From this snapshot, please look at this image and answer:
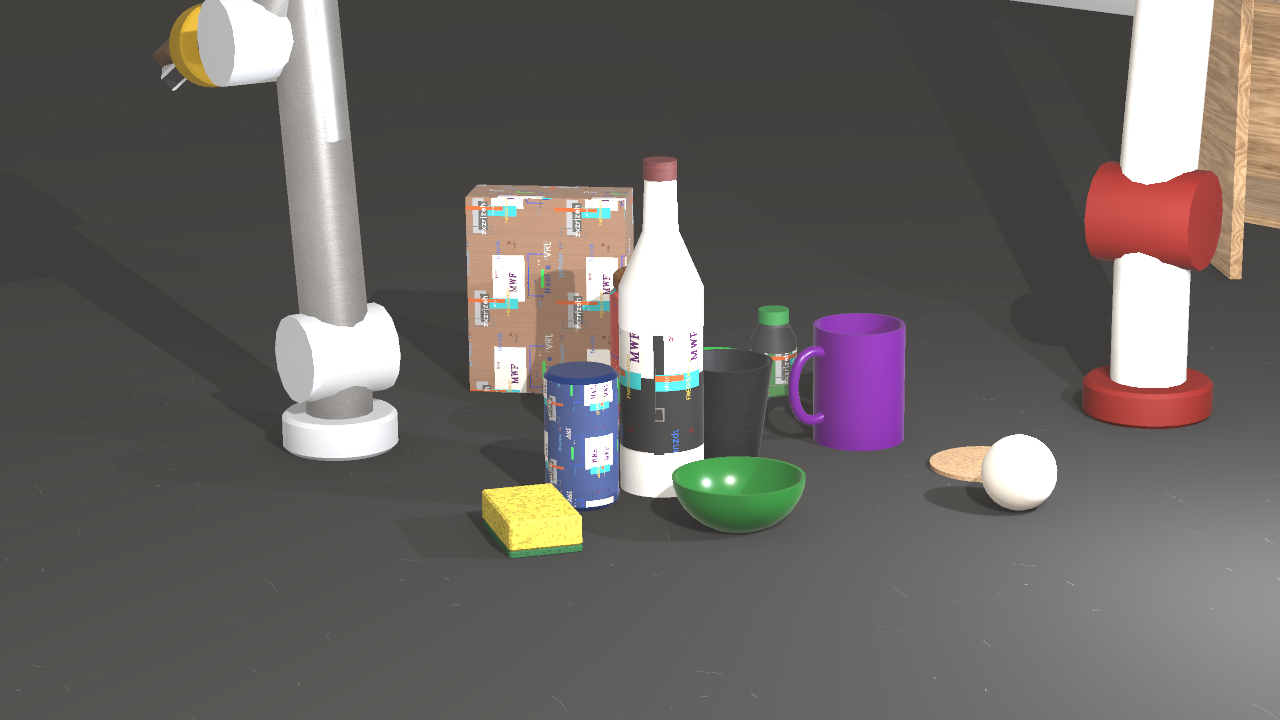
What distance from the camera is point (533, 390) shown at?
299.6 cm

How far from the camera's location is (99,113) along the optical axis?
4.59m

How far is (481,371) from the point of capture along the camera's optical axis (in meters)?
3.00

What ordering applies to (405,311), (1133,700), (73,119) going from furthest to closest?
(73,119), (405,311), (1133,700)

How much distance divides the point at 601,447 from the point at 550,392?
2.60 inches

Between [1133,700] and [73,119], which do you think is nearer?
[1133,700]

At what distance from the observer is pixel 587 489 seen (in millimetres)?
2609

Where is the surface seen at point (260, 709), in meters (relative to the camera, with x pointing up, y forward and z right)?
(-0.256, 2.166, -0.278)

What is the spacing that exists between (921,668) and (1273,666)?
0.872ft

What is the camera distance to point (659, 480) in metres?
2.65

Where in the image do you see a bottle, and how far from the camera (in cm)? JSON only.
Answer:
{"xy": [780, 348], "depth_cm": 291.1}

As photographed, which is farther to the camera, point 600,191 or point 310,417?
point 600,191

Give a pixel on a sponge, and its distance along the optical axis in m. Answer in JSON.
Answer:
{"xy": [531, 521], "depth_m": 2.490}

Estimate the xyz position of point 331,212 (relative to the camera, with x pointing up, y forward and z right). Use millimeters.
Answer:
(137, 2750, -287)

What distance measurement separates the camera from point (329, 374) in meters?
2.75

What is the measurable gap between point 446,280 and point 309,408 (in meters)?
0.70

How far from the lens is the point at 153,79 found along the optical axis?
16.054ft

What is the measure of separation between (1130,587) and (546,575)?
47.9 cm

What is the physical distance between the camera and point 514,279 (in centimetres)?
296.9
